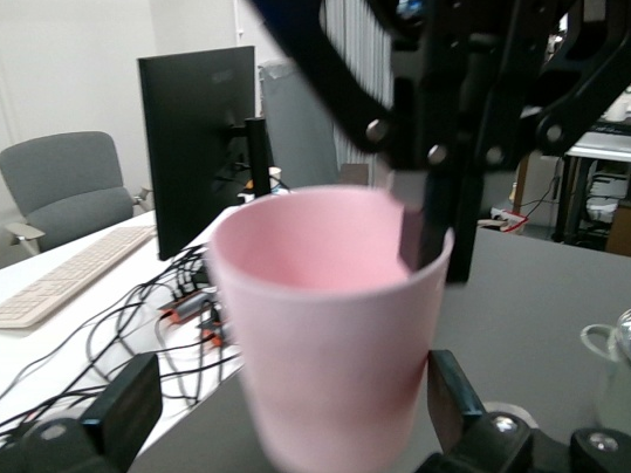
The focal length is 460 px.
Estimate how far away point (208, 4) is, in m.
2.21
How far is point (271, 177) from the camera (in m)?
0.96
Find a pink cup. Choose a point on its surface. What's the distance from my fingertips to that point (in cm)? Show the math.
Where the fingertips would meet: pixel (294, 380), depth ~ 16.4 cm
Pink cup: pixel (334, 320), depth ~ 11.6 cm
Forward = object depth - fingertip depth = 11.6 - 16.4 = -4.8 cm
Right of the fingertips ~ 1.3 cm
Down from the fingertips ~ -3.4 cm
Total distance = sqrt(forward**2 + right**2 + down**2) = sqrt((-4.8)**2 + 1.3**2 + (-3.4)**2) = 6.0 cm
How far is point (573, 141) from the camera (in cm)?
13.8
